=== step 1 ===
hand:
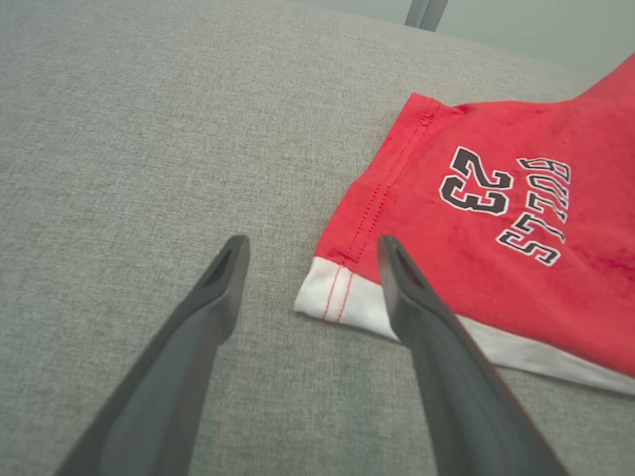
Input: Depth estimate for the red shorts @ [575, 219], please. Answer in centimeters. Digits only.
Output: 15.9
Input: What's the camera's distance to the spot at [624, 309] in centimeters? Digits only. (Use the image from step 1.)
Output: 14.4
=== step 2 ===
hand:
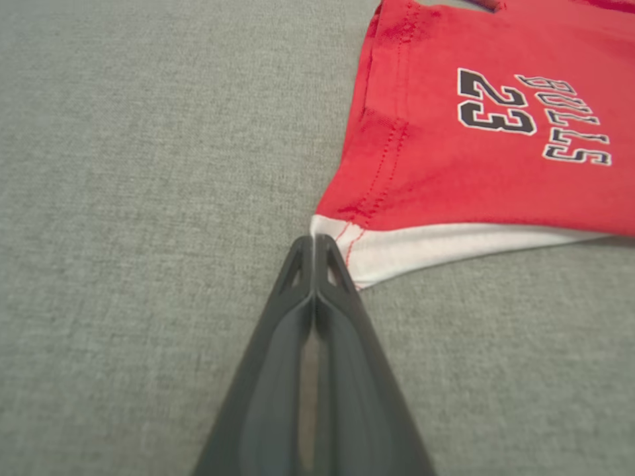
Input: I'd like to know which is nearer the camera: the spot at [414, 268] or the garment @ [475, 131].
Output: spot at [414, 268]
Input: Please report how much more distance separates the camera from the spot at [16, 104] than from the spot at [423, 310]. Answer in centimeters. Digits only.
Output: 3.0
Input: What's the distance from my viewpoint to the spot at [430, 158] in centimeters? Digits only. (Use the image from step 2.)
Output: 12.1
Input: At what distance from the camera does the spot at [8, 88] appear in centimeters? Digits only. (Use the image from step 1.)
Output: 16.7
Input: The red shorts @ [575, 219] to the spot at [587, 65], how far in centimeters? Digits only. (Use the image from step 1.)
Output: 78.6
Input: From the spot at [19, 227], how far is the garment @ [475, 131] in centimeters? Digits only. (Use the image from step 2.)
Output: 16.7
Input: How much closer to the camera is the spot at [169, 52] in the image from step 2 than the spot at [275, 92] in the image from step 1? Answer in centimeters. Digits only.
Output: 5.4
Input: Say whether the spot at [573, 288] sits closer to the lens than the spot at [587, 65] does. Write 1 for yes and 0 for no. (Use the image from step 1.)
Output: 1
